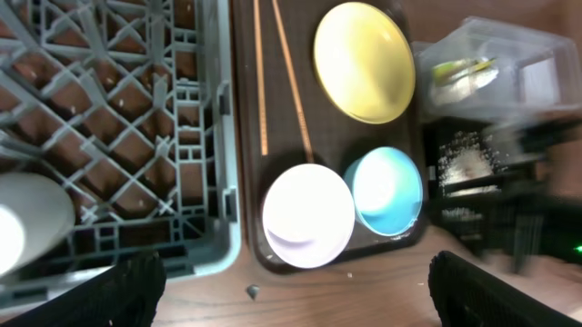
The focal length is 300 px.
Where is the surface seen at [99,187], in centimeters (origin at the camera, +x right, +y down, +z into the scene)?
(-19.4, 2.3, 29.3)

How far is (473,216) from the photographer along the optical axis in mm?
271

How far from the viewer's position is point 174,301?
0.32 m

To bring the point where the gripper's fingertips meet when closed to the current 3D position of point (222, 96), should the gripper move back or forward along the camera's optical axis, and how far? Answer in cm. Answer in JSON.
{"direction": "forward", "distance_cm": 18.1}

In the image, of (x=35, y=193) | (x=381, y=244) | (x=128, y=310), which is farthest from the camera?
(x=381, y=244)

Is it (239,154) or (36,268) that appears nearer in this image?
(36,268)

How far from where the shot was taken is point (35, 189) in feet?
0.76

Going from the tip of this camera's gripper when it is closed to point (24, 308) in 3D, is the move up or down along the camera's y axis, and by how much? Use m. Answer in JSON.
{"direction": "down", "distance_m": 0.060}

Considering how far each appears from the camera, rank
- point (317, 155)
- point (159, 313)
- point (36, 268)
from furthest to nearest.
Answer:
point (317, 155), point (159, 313), point (36, 268)

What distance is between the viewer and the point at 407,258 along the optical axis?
469mm

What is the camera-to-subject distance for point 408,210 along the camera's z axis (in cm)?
42.9

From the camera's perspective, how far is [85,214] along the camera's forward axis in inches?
11.05

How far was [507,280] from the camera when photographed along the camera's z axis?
1.873 ft

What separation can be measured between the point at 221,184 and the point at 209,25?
0.16 meters

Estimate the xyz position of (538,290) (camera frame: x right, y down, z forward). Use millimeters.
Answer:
(516, 264, 612)

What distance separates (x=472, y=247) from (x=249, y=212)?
9.39 inches

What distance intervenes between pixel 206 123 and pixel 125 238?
0.15m

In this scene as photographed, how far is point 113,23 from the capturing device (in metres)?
0.31

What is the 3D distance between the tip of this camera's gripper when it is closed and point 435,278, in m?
0.05

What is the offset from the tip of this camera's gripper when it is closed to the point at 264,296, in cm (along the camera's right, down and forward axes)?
(-3.5, 13.1, 27.0)

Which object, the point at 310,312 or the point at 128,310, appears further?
the point at 310,312

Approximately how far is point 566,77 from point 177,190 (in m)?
0.74

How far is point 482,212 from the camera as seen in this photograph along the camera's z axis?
262 mm

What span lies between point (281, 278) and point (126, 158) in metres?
0.23

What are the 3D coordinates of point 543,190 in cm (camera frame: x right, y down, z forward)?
(21.7, 2.2, 25.3)

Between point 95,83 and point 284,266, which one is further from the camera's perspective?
point 284,266

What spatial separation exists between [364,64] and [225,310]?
394mm
